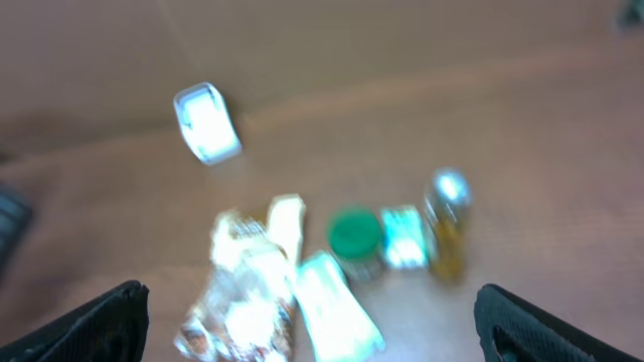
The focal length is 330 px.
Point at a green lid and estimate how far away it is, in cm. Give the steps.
Pixel: (356, 235)
Edge pixels: (329, 235), (382, 231)
Apparent size = √((382 − 329)² + (235 − 231)²) = 53 px
True size ≈ 6.2 cm
Distance from the camera = focal length × true size ÷ apparent size = 330 × 6.2 ÷ 53 = 38.6 cm
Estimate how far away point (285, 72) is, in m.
0.676
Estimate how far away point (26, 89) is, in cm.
71.3
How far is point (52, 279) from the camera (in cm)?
57.1
